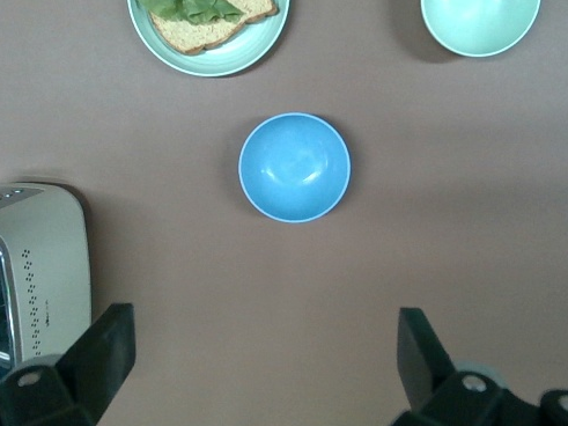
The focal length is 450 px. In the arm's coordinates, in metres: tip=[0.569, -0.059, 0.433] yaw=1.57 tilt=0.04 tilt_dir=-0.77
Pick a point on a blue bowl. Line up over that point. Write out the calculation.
Blue bowl: at (294, 168)
Spot straight below the gripper: (297, 171)
Offset right in the image ≈ -0.003 m
Offset up in the image ≈ 0.004 m
Image right, in the arm's axes = (cos(yaw), sin(yaw)) = (cos(1.57), sin(1.57)) = (0.001, 1.000)
Image up, in the arm's axes = (-sin(yaw), cos(yaw)) = (-1.000, 0.001)
Move = offset right × image right + offset up × image up = -0.003 × (0.001, 1.000) + 0.004 × (-1.000, 0.001) = (-0.004, -0.003) m
New position = tip + move = (0.569, -0.059) + (-0.004, -0.003) = (0.565, -0.062) m
Length of the move = √((-0.004)² + (-0.003)²) = 0.005 m
Lined up before the move (within 0.02 m)? 0.005 < 0.02, so yes
